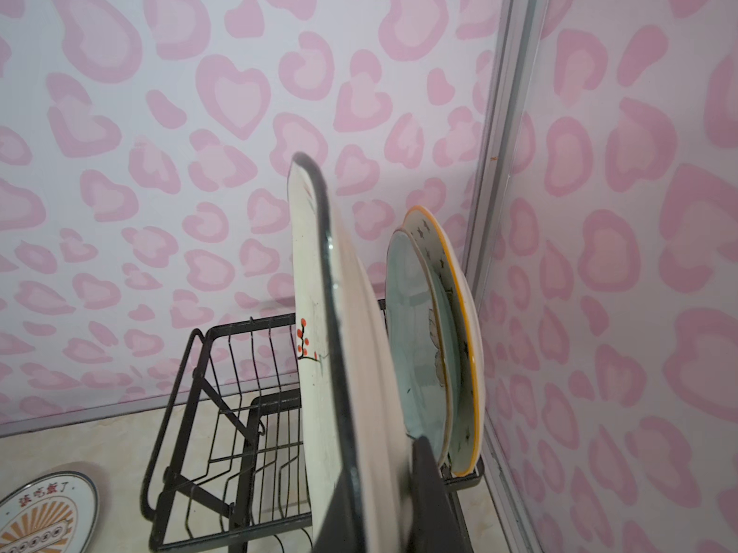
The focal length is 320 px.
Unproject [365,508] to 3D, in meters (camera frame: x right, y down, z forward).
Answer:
(-0.001, 0.045, 0.065)

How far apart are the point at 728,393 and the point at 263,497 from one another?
0.54 meters

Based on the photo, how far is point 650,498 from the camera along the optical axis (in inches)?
10.27

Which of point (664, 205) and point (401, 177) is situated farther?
point (401, 177)

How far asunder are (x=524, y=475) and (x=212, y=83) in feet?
2.10

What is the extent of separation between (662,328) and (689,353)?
0.073 ft

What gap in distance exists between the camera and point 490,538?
45.0 centimetres

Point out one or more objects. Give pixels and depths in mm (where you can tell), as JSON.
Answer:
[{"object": "dish rack", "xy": [171, 464], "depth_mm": 281}, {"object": "orange-sunburst plate", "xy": [29, 523], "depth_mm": 476}, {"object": "pale blue plate", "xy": [413, 337]}, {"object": "marbled tabletop", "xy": [59, 444], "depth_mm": 561}, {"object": "cream sprigged plate", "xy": [323, 297]}, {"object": "orange-rimmed starry plate", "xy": [467, 356], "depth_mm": 187}]

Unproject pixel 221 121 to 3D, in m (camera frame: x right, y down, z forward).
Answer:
(-0.163, -0.162, 0.362)

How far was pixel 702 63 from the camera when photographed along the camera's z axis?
18.2cm

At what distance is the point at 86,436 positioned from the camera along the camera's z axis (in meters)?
0.57

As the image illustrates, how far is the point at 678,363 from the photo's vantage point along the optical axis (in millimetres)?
222

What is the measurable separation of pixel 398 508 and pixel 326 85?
1.230 feet

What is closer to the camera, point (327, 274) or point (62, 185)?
point (327, 274)

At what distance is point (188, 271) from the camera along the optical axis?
1.555 feet

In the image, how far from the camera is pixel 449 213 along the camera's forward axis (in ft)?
1.52

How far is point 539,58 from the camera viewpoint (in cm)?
31.6

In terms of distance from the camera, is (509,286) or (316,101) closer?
(316,101)
